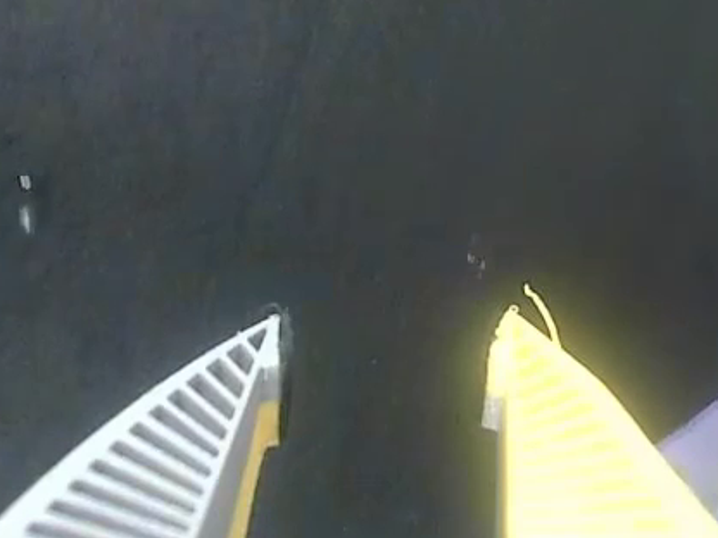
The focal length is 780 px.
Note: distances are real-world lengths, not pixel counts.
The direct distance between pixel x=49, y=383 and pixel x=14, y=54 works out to 14.3 centimetres.
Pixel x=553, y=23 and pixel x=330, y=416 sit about 20.8 centimetres from each other.
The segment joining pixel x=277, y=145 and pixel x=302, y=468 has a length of 13.6 centimetres.
